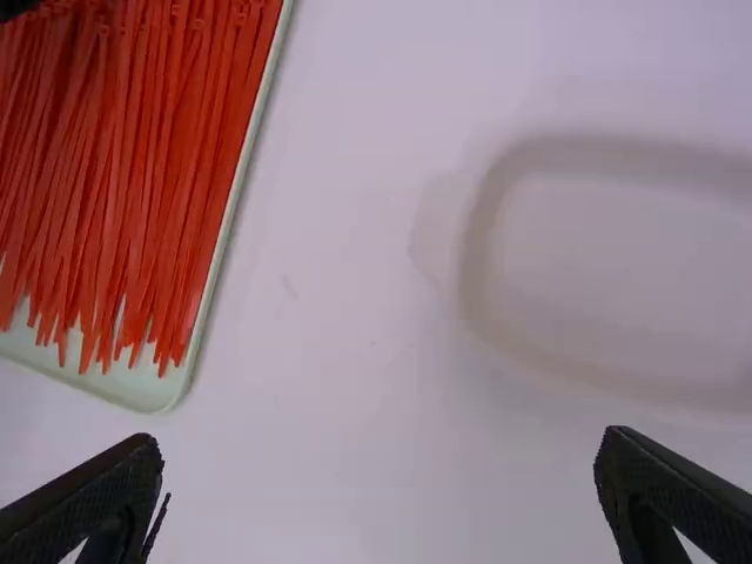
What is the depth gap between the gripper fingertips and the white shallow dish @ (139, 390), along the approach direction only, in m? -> Approx. 0.203 m.
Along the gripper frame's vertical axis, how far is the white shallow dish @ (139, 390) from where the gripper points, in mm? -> Move the gripper 146 mm down.
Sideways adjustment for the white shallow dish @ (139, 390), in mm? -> 180 mm to the left, roughly.
